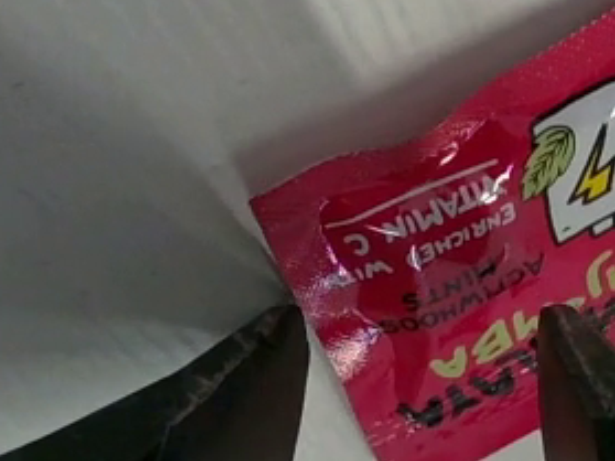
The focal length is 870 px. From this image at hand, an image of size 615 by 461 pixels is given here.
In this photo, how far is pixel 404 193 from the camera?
0.135 m

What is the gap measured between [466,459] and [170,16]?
116 millimetres

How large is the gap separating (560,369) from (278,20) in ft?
0.197

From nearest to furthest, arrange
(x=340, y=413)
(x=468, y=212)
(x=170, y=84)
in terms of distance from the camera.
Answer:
(x=170, y=84) < (x=468, y=212) < (x=340, y=413)

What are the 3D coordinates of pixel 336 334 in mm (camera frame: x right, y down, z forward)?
(5, 18, 149)

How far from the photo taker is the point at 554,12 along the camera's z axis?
132mm

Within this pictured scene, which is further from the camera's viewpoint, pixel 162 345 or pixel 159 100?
pixel 162 345

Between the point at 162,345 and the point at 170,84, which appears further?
the point at 162,345

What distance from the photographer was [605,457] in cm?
8.0

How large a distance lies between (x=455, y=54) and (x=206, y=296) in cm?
5.5

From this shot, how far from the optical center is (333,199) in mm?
135

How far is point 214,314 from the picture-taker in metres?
0.147

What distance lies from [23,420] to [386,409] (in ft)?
0.206

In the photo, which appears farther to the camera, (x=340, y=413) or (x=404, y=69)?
(x=340, y=413)

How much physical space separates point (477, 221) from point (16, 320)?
0.072m

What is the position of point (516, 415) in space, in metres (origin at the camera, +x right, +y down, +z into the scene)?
(0.044, 0.039, 0.177)

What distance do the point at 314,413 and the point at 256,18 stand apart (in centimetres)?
8.4

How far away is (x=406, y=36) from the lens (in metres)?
0.126

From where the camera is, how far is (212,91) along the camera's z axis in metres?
0.122

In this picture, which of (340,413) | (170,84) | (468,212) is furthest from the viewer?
(340,413)

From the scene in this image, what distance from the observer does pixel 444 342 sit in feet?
0.507

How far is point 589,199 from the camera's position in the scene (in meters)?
0.147

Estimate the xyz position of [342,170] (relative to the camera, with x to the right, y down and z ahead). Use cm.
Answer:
(0.6, -0.9, 13.4)
